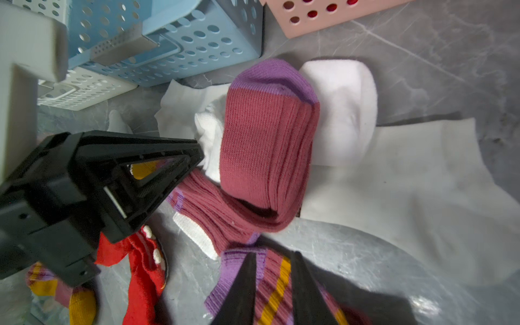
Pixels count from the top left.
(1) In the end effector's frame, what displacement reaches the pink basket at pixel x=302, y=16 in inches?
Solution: Right 1.0 in / up 4.6 in / forward 4.6 in
